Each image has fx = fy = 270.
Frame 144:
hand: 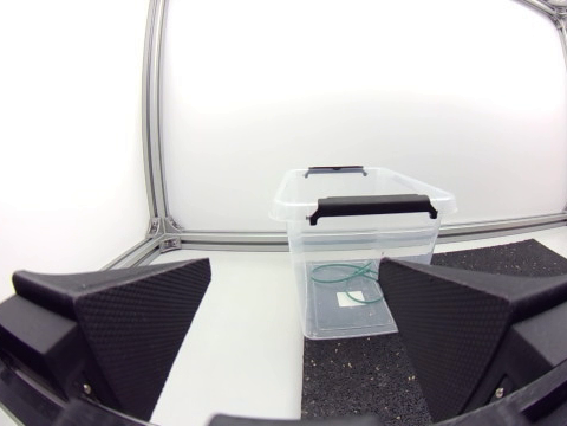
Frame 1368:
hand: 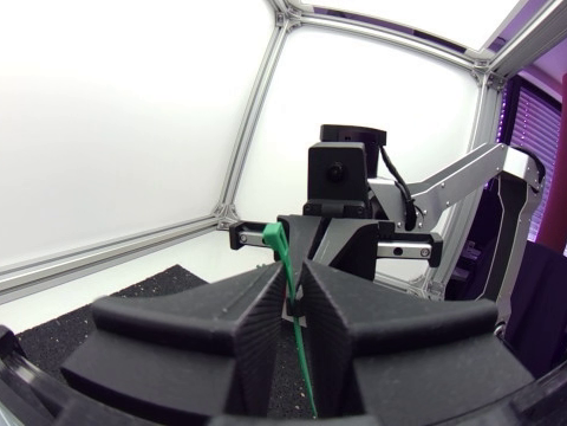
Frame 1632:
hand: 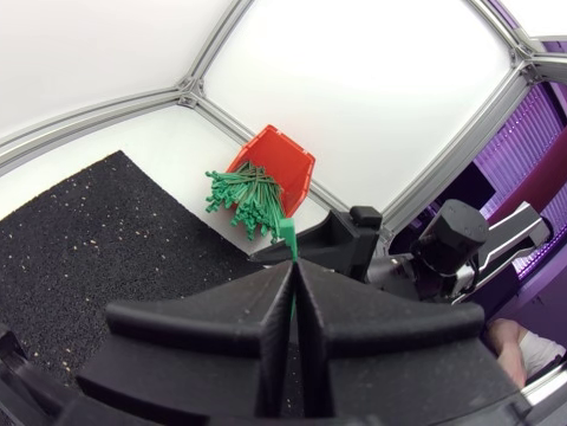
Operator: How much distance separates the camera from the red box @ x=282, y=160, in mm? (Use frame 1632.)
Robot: The distance between the camera and the red box @ x=282, y=160 comes out to 640 mm.
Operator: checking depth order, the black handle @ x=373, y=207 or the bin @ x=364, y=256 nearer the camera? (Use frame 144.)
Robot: Measured from the camera, the closer of the black handle @ x=373, y=207 and the bin @ x=364, y=256 is the black handle.
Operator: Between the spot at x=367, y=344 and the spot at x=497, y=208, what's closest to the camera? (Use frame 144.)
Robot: Comparing the spot at x=367, y=344 with the spot at x=497, y=208, the nearer to the camera is the spot at x=367, y=344.
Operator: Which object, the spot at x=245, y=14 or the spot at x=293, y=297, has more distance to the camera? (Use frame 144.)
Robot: Of the spot at x=245, y=14 and the spot at x=293, y=297, the one farther from the camera is the spot at x=245, y=14.
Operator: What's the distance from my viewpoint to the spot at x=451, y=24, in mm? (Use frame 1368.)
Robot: Looking through the camera, the spot at x=451, y=24 is about 487 mm away.
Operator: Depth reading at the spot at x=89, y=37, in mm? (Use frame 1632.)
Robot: The spot at x=89, y=37 lies at roughly 277 mm from the camera.
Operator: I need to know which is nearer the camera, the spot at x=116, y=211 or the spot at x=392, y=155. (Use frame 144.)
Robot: Between the spot at x=392, y=155 and the spot at x=116, y=211, the nearer to the camera turns out to be the spot at x=116, y=211.
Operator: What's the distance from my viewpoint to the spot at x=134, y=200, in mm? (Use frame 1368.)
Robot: The camera is separated from the spot at x=134, y=200 by 521 mm.
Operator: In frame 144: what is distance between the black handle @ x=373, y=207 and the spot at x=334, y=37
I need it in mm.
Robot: The vector from the black handle @ x=373, y=207 to the spot at x=334, y=37 has a length of 507 mm.
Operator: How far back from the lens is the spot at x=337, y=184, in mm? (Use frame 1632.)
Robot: Measured from the camera, the spot at x=337, y=184 is 781 mm away.
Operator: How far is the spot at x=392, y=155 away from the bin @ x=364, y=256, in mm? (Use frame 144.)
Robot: The distance of the spot at x=392, y=155 from the bin @ x=364, y=256 is about 410 mm.
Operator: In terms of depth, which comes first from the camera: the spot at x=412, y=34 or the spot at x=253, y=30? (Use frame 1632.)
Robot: Depth-wise, of the spot at x=412, y=34 and the spot at x=253, y=30, the nearer is the spot at x=412, y=34.
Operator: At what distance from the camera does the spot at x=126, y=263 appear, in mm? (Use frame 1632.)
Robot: The distance between the camera and the spot at x=126, y=263 comes out to 304 mm.
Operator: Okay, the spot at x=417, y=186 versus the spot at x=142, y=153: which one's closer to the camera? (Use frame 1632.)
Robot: Of the spot at x=417, y=186 and the spot at x=142, y=153, the shallower in depth is the spot at x=142, y=153.
